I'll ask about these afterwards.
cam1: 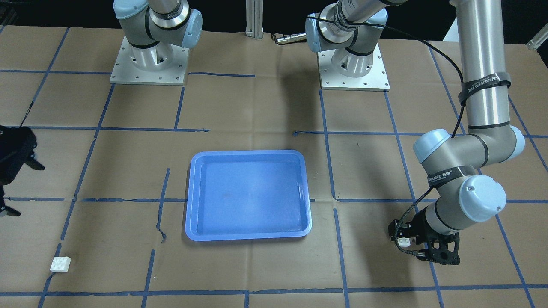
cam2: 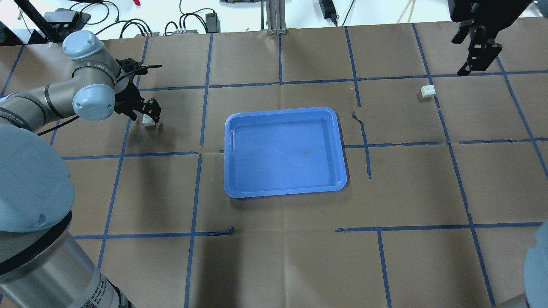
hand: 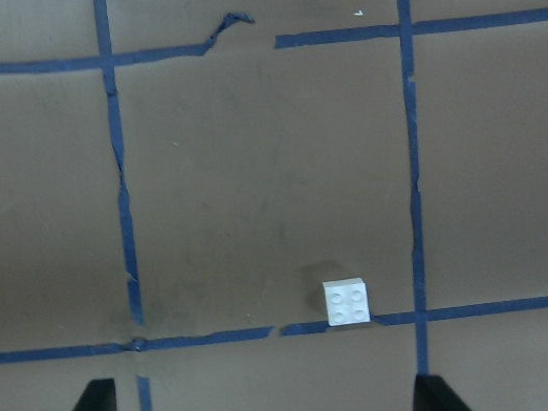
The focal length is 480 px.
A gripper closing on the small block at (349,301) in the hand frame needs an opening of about 0.033 meters.
